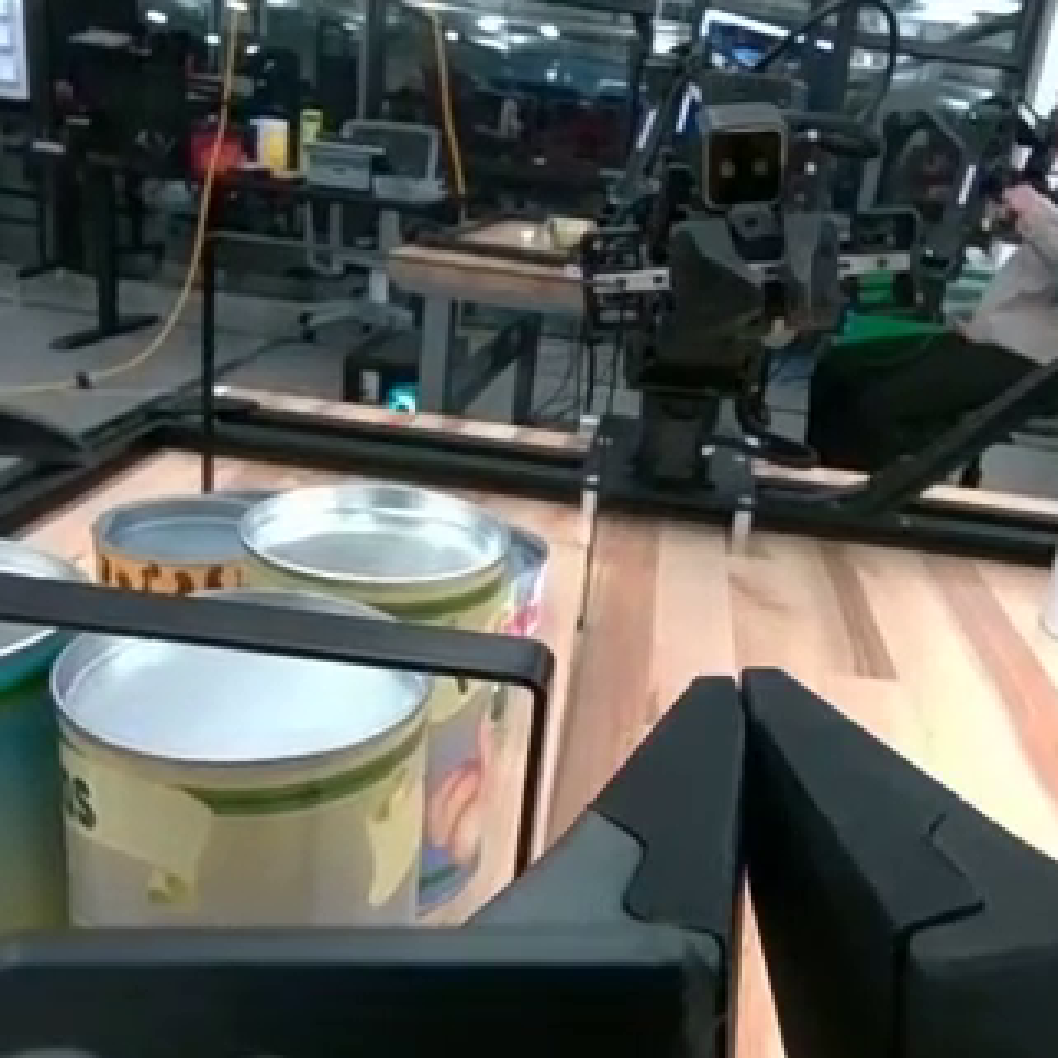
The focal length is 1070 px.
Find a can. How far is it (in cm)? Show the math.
Position in the image: (242, 753)
Edges: (64, 781), (420, 781)
Apparent size = 420 - 64 = 356 px
Actual size ~ 6.1 cm
Depth = focal length * actual size / apparent size = 1070 * 6.1 / 356 = 18.3 cm
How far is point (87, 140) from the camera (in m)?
3.819
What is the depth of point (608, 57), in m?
3.903
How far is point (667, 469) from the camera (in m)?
0.754
